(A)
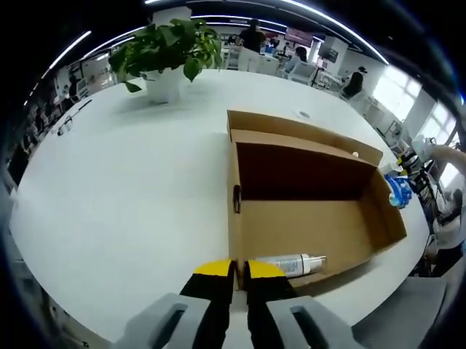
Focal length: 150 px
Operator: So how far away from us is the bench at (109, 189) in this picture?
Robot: 0.21 m
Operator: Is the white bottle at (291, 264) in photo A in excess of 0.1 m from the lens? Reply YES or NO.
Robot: YES
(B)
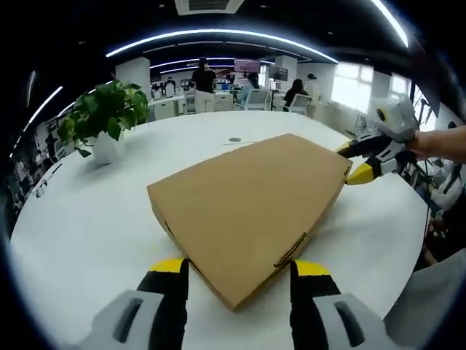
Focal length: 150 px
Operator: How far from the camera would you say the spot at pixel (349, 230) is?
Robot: 0.22 m
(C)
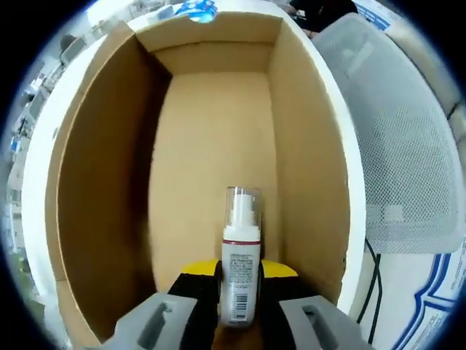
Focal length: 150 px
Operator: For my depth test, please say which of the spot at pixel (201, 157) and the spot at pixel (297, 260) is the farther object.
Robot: the spot at pixel (201, 157)
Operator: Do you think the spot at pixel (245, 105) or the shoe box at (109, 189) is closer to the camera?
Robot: the shoe box at (109, 189)
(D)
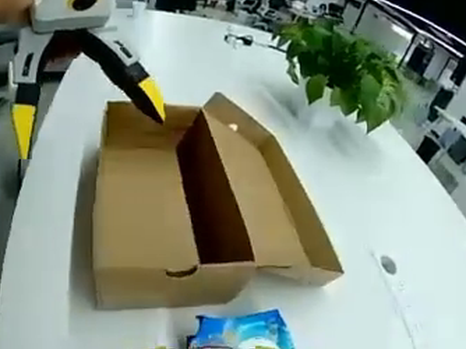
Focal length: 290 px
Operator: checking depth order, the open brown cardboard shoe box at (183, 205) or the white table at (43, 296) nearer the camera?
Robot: the white table
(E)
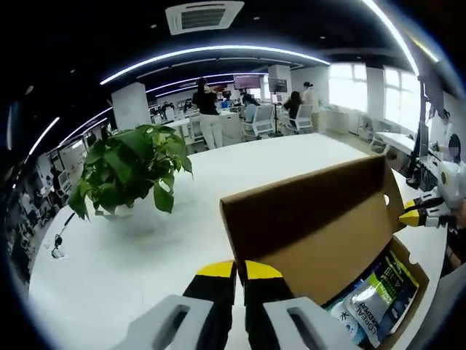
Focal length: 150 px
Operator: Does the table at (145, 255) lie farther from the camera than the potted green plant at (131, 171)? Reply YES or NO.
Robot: YES
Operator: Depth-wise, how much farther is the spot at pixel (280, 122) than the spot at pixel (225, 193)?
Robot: 2.82 m
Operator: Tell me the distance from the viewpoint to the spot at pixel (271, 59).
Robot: 3.73 m
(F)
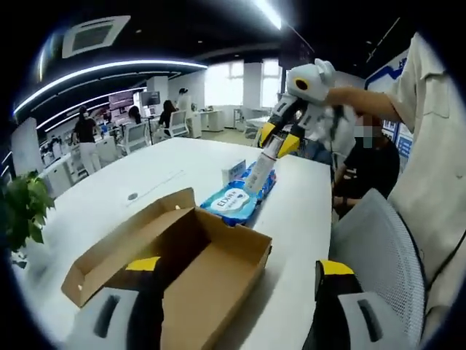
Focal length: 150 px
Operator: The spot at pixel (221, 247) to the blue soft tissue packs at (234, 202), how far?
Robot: 0.12 m
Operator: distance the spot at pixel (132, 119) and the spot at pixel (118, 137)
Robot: 0.68 m
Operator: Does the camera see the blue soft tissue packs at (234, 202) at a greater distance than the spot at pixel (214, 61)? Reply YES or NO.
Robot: NO
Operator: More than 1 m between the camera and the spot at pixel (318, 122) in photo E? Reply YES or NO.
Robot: YES
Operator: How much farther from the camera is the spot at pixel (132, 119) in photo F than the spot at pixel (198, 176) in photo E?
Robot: 1.15 m
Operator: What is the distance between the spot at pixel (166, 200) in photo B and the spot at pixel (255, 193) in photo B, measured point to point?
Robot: 0.08 m
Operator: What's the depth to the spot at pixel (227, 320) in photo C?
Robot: 0.08 m
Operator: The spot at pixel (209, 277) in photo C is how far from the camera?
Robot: 0.08 m
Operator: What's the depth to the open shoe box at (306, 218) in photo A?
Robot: 0.23 m
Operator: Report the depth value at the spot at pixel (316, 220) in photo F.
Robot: 0.37 m
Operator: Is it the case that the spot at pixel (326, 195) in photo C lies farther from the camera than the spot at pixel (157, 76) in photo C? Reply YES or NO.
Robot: NO
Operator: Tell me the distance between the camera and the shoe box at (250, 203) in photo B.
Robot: 0.13 m
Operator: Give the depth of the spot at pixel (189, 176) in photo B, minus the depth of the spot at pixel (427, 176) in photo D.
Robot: -0.70 m
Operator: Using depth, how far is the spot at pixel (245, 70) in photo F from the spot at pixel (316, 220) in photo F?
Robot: 5.03 m
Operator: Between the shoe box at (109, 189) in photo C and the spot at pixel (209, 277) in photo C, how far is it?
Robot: 0.10 m
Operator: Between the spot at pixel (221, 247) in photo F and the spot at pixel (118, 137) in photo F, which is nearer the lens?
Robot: the spot at pixel (221, 247) in photo F
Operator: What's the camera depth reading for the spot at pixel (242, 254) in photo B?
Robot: 0.09 m
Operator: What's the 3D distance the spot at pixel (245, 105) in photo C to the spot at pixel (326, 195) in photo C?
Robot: 0.13 m
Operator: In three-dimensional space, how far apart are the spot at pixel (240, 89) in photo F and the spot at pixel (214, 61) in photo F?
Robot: 1.54 m
